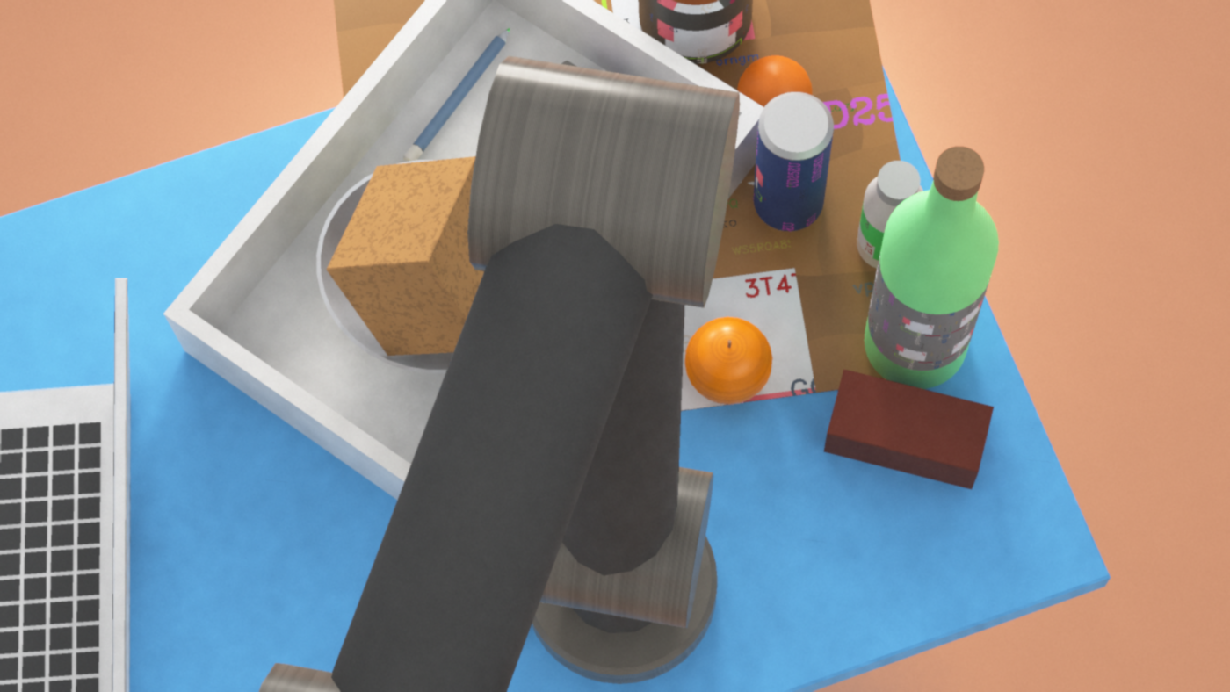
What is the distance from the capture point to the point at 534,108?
1.100 metres

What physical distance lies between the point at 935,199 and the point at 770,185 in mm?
240

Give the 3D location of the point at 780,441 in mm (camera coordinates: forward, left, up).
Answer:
(1726, -120, -69)

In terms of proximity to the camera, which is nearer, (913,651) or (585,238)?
(585,238)

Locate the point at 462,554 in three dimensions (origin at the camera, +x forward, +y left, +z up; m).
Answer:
(1.075, 0.069, -0.095)

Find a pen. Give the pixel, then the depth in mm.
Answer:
(456, 97), 1817 mm

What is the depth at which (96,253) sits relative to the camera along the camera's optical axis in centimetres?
179.4

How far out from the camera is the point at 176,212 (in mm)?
1804

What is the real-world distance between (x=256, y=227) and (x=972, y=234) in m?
0.523

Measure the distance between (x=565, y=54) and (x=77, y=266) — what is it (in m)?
0.405

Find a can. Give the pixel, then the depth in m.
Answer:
(792,161), 1.664 m

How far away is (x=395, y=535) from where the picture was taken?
1093mm

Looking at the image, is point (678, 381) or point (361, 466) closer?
point (678, 381)

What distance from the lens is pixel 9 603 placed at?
168.6 centimetres

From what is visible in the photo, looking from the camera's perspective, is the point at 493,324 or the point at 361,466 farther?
the point at 361,466

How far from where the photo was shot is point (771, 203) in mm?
1741

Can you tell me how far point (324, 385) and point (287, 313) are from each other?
6.5 cm

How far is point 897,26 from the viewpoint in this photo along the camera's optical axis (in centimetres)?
277.9

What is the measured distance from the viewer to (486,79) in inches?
72.15
